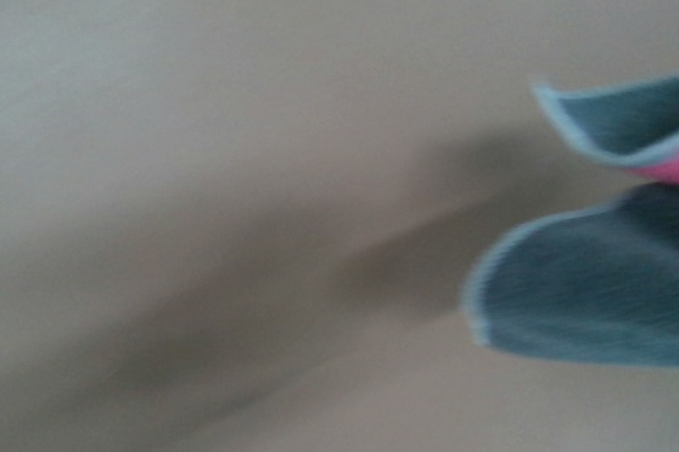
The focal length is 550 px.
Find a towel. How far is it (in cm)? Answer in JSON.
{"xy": [638, 279], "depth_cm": 26.3}
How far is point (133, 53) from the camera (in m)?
0.267
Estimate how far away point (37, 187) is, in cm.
26.8
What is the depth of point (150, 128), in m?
0.278
